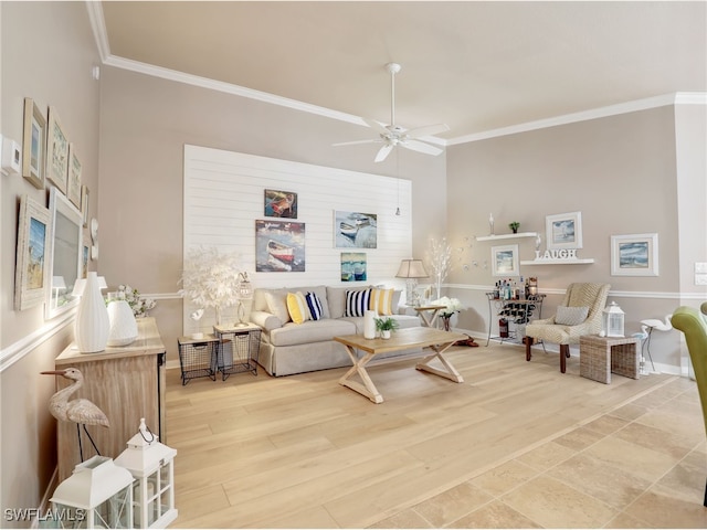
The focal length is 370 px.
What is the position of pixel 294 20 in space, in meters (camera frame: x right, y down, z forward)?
(-0.53, -2.21, 3.30)

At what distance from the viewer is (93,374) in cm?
191

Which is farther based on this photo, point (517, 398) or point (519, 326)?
point (519, 326)

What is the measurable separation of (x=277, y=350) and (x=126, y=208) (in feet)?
7.62

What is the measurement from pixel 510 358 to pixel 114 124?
5.56 meters

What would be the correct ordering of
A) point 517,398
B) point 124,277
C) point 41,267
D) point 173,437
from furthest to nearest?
1. point 124,277
2. point 517,398
3. point 173,437
4. point 41,267

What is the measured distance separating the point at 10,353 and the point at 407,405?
269 centimetres

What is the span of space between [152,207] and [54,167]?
2.30 m

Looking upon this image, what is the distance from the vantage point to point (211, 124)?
4582 millimetres

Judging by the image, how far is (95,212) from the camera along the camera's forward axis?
382 cm

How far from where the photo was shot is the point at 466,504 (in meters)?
1.90

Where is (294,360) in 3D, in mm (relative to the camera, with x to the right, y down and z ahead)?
(-663, 1073, 4113)

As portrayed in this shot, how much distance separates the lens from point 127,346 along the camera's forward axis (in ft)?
7.04

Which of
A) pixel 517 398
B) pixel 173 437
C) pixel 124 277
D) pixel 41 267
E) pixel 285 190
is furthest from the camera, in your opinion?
pixel 285 190

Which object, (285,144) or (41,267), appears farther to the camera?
(285,144)

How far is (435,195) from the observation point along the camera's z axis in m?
6.68

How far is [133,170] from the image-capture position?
4.14 meters

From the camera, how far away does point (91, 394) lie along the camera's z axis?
190 cm

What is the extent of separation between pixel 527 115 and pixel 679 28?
2.09 meters

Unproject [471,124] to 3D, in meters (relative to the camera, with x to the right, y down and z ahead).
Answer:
(1.87, -2.24, 5.83)

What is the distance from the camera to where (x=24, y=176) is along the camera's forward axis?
1.57 m

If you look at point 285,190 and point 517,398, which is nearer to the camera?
point 517,398

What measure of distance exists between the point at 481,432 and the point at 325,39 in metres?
3.76
